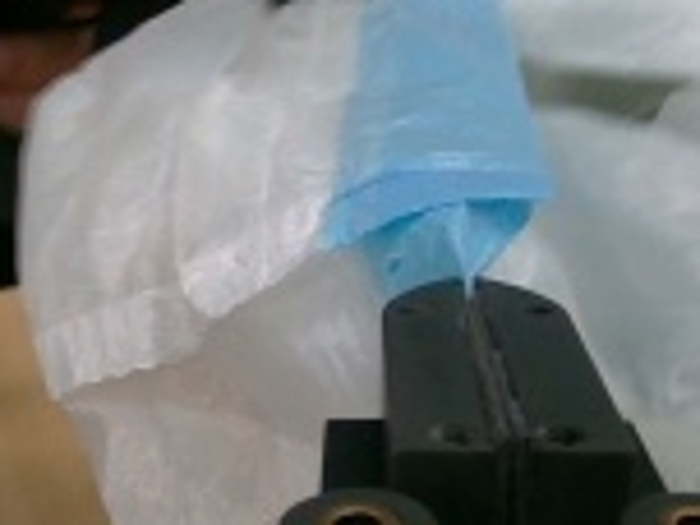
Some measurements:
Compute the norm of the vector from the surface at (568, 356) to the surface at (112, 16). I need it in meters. 0.214 m
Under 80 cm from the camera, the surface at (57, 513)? Yes
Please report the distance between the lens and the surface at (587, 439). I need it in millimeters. 79 mm
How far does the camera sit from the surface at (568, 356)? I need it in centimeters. 9.4 cm
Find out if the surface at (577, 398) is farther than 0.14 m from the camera No
